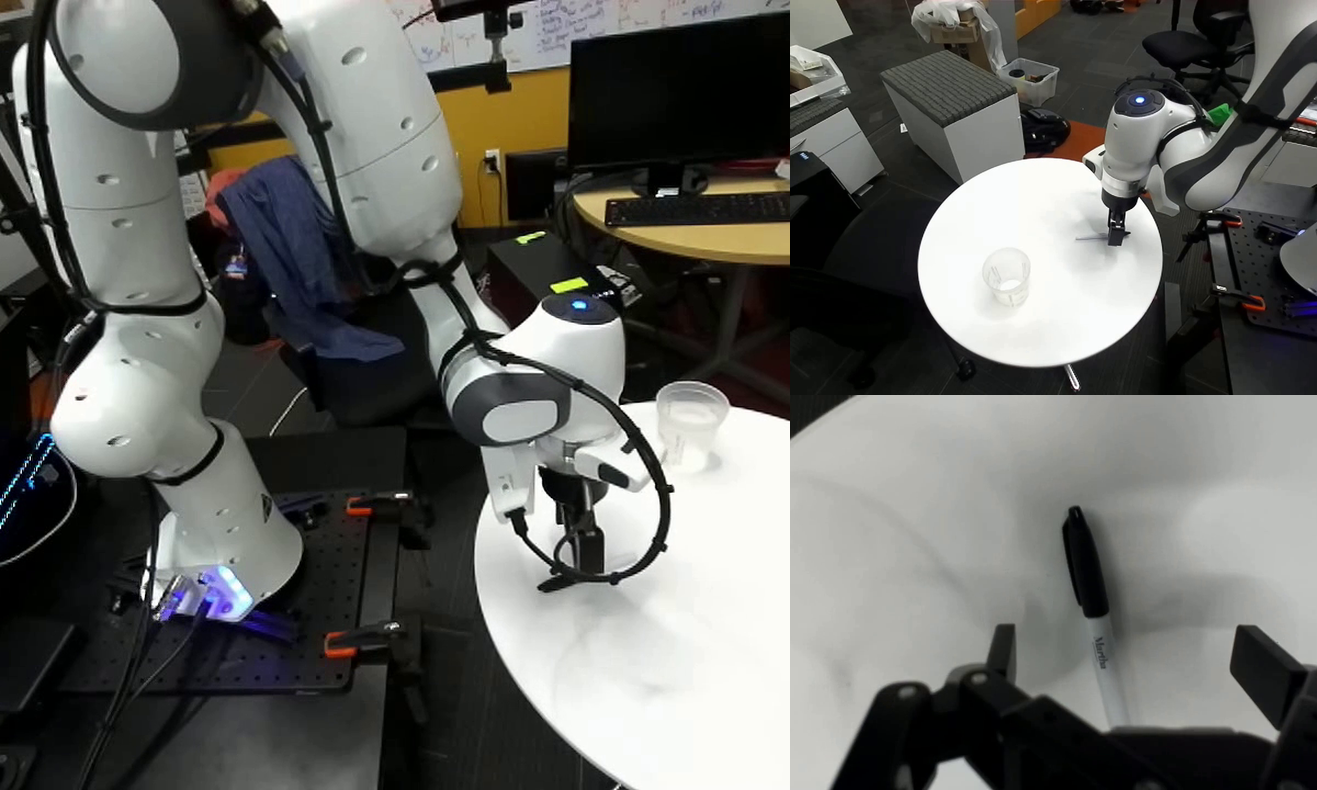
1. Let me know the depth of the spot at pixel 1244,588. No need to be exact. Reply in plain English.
Roughly 21 cm.
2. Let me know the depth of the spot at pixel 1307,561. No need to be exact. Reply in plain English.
Roughly 20 cm.
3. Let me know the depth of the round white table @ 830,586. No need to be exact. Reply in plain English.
Roughly 22 cm.
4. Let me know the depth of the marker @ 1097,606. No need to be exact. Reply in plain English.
Roughly 21 cm.
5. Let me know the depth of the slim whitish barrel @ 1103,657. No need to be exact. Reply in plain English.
Roughly 22 cm.
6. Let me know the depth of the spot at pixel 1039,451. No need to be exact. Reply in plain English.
Roughly 19 cm.
